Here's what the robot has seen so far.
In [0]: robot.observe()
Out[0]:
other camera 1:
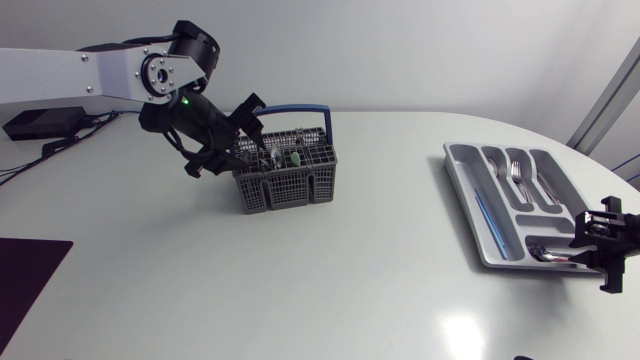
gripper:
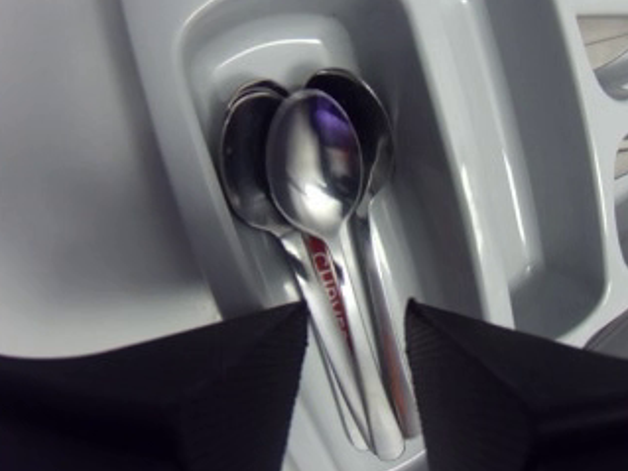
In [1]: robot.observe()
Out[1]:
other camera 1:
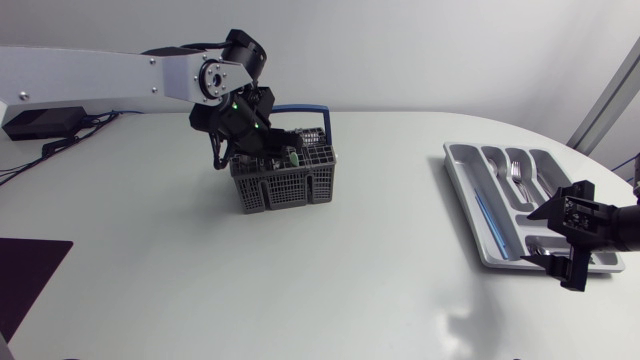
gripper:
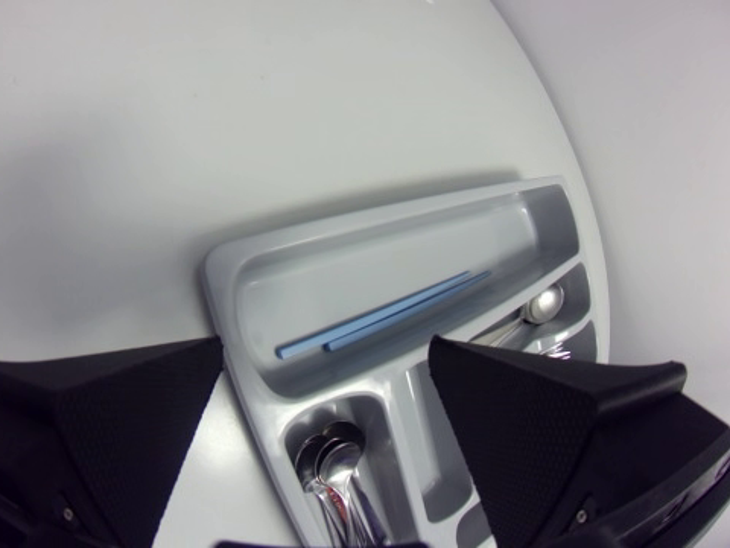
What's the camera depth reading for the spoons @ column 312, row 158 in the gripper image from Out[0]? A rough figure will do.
11 centimetres
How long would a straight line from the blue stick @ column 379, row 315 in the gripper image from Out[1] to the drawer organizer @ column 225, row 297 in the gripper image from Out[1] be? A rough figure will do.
11 centimetres
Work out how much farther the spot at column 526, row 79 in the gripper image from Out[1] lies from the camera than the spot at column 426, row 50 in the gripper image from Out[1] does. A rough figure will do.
15 centimetres
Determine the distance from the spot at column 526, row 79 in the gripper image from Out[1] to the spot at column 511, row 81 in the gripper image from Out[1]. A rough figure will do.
8 centimetres
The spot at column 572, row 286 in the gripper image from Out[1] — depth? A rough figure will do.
34 centimetres
